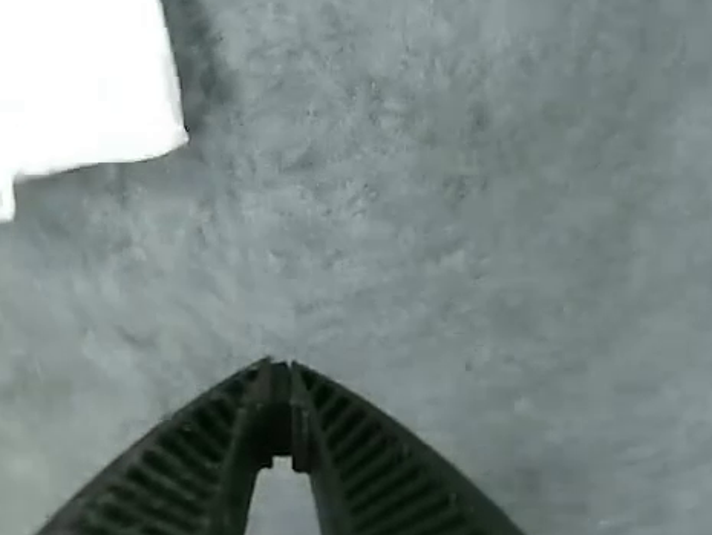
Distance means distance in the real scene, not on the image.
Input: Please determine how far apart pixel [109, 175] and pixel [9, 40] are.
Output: 0.047 meters
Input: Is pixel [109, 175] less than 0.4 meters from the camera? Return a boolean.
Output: true
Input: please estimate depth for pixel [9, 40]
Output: 0.204 meters
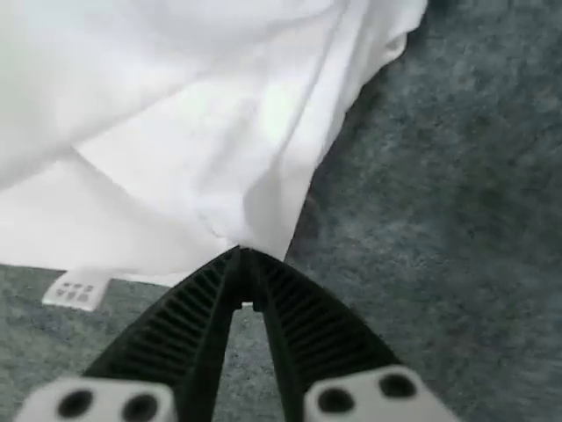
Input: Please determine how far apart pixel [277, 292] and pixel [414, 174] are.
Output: 0.059 meters
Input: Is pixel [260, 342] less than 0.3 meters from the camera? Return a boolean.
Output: true
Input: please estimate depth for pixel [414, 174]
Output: 0.128 meters
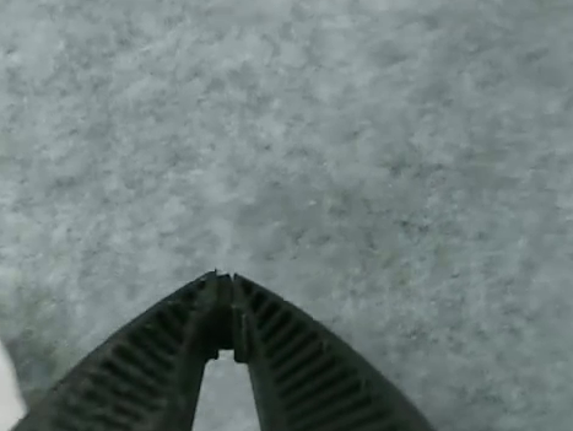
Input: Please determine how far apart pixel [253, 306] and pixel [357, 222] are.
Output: 0.062 meters
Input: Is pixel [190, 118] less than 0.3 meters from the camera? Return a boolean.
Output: true
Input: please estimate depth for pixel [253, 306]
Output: 0.123 meters
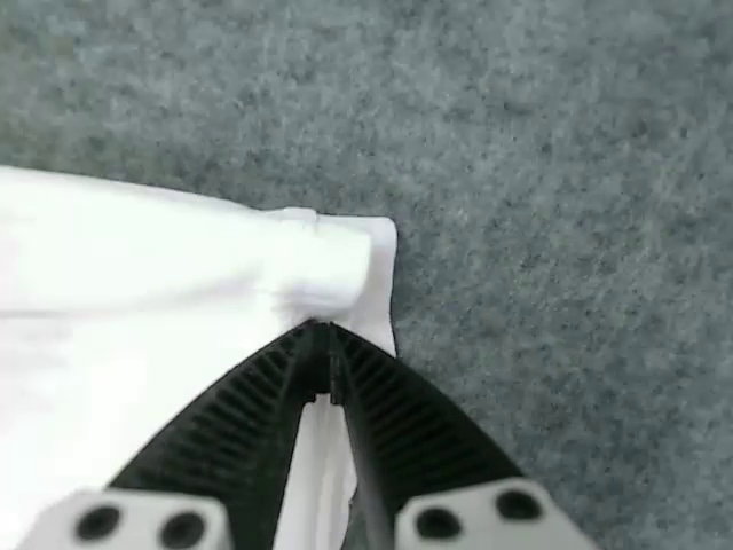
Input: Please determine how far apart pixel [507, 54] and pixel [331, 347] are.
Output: 0.079 meters
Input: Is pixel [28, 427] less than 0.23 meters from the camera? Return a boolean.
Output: true
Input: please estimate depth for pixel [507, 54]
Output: 0.120 meters
